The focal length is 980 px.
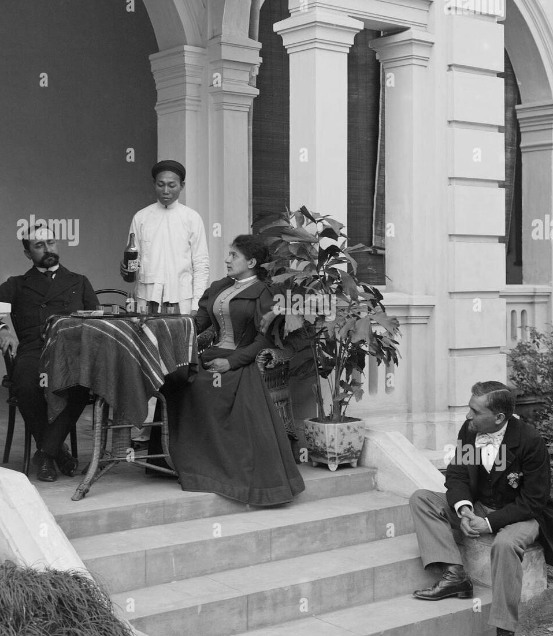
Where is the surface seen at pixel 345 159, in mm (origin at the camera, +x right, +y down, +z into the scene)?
(517, -1196, 7397)

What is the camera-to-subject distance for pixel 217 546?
18.0 feet

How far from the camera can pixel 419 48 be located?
7800mm

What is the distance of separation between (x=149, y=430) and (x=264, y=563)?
76.2 inches

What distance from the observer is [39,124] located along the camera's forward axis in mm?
11728

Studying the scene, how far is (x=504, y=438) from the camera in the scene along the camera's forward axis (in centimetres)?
543

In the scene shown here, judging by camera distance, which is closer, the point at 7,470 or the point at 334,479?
the point at 7,470

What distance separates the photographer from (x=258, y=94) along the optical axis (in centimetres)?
1004

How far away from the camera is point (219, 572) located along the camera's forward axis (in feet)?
17.9

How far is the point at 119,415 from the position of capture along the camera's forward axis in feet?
19.4

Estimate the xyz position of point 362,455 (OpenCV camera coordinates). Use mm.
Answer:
(609, 970, 6925)

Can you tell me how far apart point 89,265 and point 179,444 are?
6418 millimetres

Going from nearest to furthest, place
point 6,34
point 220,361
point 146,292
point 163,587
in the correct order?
point 163,587
point 220,361
point 146,292
point 6,34

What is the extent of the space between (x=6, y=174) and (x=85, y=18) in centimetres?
210

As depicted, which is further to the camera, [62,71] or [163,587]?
[62,71]

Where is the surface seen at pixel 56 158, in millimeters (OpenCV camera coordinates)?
(-2628, -1908, 11858)

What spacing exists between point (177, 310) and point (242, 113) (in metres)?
3.14

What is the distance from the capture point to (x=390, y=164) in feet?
26.1

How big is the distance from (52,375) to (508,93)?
24.5ft

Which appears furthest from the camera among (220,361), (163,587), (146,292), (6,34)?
(6,34)

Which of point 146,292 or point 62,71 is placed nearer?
point 146,292

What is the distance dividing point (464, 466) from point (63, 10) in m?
8.37

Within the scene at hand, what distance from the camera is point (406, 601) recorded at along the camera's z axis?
18.4 feet
